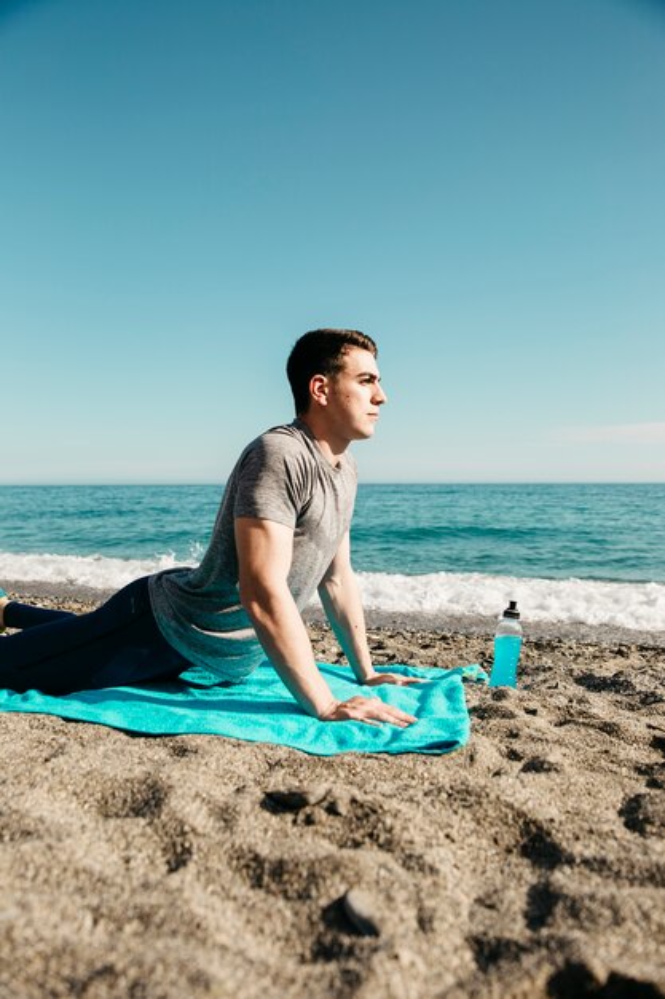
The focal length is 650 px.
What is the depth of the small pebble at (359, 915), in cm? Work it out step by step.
Edge pixels: (353, 888), (373, 936)
Real span ~ 13.3 cm
Apparent span = sqrt((373 - 353)**2 + (936 - 888)**2) = 52 px
Depth = focal length * real span / apparent span = 650 * 13.3 / 52 = 166.2 cm
